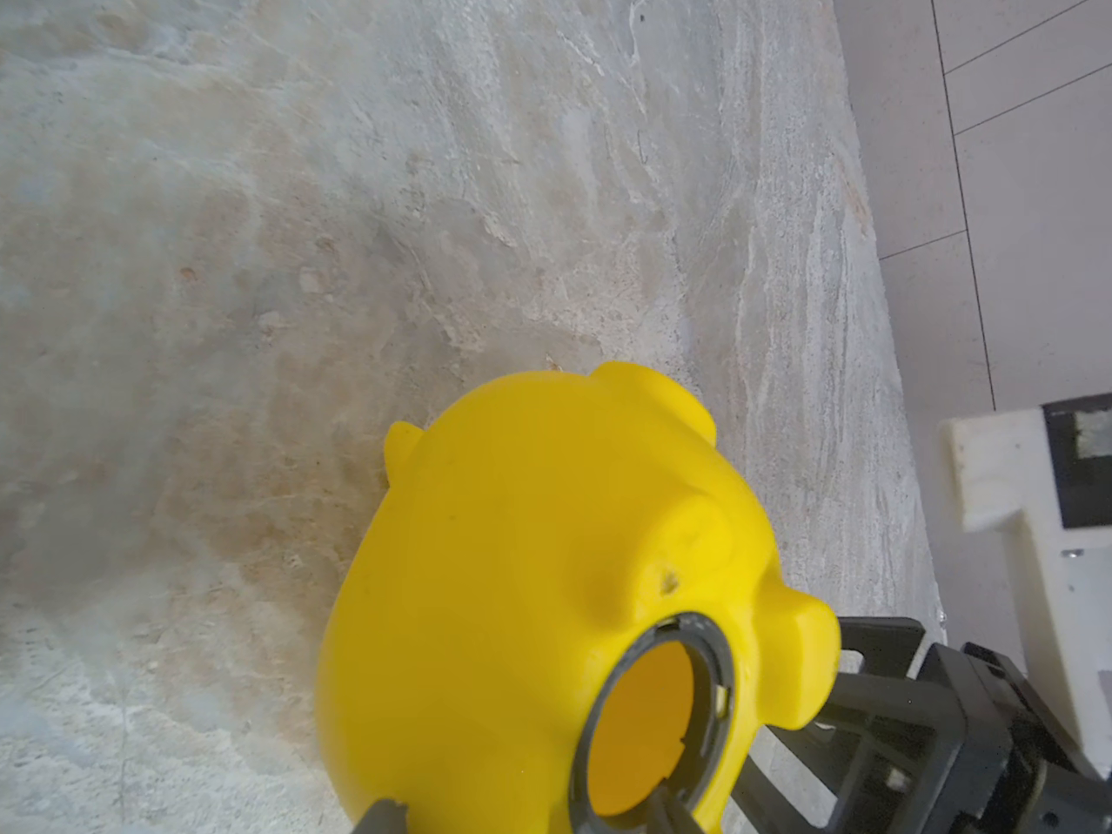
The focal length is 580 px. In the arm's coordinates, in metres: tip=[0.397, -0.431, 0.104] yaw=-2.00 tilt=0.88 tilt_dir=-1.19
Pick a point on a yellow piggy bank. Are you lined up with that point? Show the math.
Yellow piggy bank: pixel (517, 569)
Spot straight below the gripper: (530, 816)
Offset right in the image ≈ -0.006 m
Offset up in the image ≈ 0.038 m
Image right, in the arm's axes = (cos(yaw), sin(yaw)) = (cos(-2.00), sin(-2.00)) = (-0.416, -0.909)
Image up, in the arm's axes = (-sin(yaw), cos(yaw)) = (0.909, -0.416)
Move = offset right * image right + offset up * image up = -0.006 * (-0.416, -0.909) + 0.038 * (0.909, -0.416) = (0.037, -0.010) m
Target = tip + move = (0.397, -0.431) + (0.037, -0.010) = (0.434, -0.441) m
Length of the move = sqrt(0.037^2 + (-0.010)^2) = 0.038 m
Lined up (within 0.02 m)? 0.038 >= 0.02, so no
